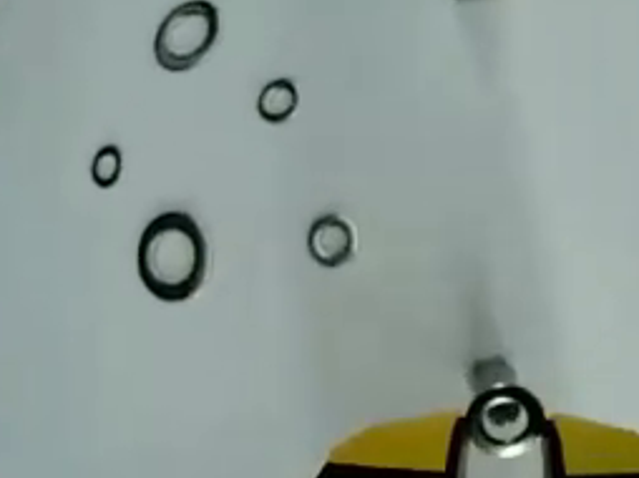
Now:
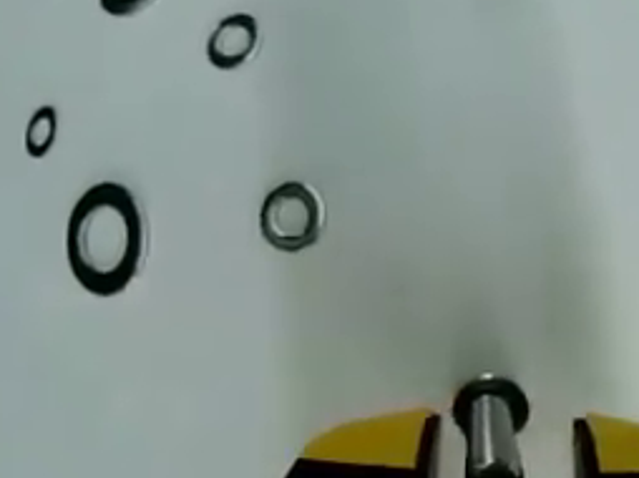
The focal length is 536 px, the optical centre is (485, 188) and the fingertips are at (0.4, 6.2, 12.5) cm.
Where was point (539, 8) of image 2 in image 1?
[521, 80]
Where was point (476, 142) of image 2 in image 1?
[473, 186]
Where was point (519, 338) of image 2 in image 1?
[513, 345]
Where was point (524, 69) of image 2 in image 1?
[509, 129]
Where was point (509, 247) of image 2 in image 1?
[502, 271]
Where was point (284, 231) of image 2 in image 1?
[327, 252]
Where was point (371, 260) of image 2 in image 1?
[395, 278]
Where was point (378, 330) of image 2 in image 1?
[401, 333]
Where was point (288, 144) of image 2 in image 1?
[326, 184]
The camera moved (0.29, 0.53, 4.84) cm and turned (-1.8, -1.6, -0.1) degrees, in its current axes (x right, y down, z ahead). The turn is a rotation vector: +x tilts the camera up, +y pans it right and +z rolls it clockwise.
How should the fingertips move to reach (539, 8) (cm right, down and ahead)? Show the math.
Same point in image 1: (521, 80)
Lens distortion: too large to triangulate
Depth ≈ 15.3 cm
Right of the camera ≈ 1.6 cm
Down from the camera ≈ -5.4 cm
From the fingertips = (right, down, depth) - fingertips = (1.6, -5.4, 15.3) - (0.4, 6.2, 12.5) = (1.2, -11.6, 2.8) cm
Between the fingers? no
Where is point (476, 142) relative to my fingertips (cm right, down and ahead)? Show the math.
Same point in image 1: (473, 186)
Lens distortion: small
Without the rotation = (473, 186) rotated by (1.8, 1.6, 0.1) degrees = (488, 169)
Shift in y = 169 - 142 = 27 px
Pixels from centre = 169 - 188 = -19 px
Depth = (focal length × move down - pixels from centre × move ahead) / shift = (536 × 0.53 - (-19) × 4.84) / 27 = (284.08 - (-91.96)) / 27 = 376.04 / 27 = 13.9 cm
Right of the camera = (x - centre x) × depth / focal length = (476 - 485) × 13.9 / 536 = -0.2 cm
Down from the camera = (y - centre y) × depth / focal length = (142 - 188) × 13.9 / 536 = -1.2 cm
From the fingertips = (right, down, depth) - fingertips = (-0.2, -1.2, 13.9) - (0.4, 6.2, 12.5) = (-0.6, -7.4, 1.4) cm
Between the fingers? no
